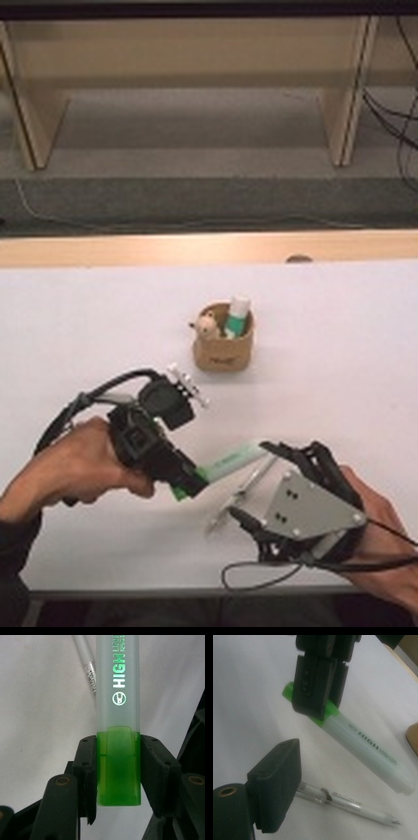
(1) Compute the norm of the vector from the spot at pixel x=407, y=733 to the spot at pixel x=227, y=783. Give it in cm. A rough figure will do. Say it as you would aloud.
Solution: twenty-six centimetres
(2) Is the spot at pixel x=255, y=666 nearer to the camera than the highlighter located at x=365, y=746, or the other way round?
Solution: the highlighter located at x=365, y=746
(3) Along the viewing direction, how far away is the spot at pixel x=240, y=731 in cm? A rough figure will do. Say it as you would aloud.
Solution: twenty centimetres
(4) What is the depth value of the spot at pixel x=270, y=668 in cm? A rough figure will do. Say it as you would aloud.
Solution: twenty-eight centimetres
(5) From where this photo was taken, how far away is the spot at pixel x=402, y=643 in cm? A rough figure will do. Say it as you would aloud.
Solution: one hundred sixty-seven centimetres
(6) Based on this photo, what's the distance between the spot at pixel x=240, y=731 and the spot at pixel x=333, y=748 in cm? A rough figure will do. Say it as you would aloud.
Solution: ten centimetres
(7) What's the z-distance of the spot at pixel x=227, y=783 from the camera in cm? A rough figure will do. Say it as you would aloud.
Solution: seventeen centimetres
